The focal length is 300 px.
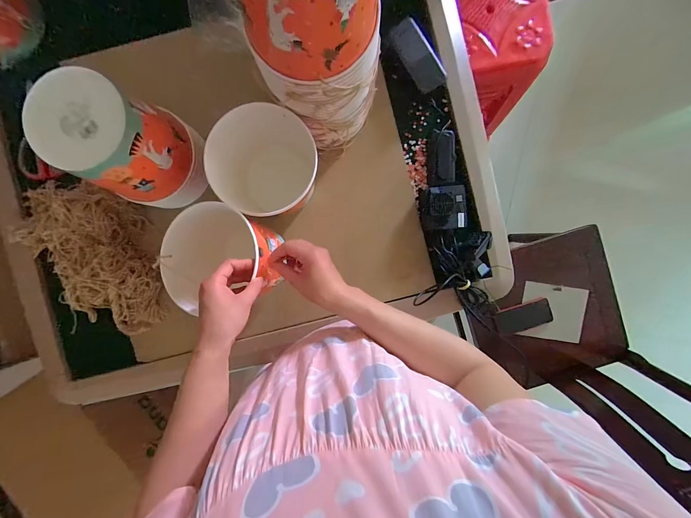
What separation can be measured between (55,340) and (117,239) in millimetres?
262

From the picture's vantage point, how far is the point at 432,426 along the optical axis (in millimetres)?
252

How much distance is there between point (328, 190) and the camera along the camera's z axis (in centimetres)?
57.1

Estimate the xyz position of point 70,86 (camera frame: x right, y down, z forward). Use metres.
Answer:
(-0.344, -0.216, 0.373)

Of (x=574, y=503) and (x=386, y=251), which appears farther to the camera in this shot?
(x=386, y=251)

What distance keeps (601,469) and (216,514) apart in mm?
275

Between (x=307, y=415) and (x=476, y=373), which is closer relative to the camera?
(x=307, y=415)

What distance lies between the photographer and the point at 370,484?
8.48 inches

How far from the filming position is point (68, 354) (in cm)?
59.3

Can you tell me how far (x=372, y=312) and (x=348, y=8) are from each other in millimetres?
329

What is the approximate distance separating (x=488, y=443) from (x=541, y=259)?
1044 mm

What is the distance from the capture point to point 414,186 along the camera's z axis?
582 mm

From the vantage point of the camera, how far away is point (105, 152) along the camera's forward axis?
382 millimetres

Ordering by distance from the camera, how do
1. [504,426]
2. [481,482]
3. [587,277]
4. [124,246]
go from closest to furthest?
[481,482] → [504,426] → [124,246] → [587,277]

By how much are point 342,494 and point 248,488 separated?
0.252ft

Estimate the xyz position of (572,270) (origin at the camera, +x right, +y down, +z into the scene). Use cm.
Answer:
(74.4, 3.7, 97.4)

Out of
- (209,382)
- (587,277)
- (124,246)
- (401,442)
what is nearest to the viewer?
(401,442)

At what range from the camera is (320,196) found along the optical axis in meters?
0.57

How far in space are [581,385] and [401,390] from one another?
0.85 metres

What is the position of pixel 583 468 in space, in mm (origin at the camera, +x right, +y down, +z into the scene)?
(164, 144, 204)

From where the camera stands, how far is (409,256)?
22.42 inches

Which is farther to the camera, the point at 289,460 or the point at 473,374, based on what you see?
the point at 473,374

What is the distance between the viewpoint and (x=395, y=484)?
21.1 cm
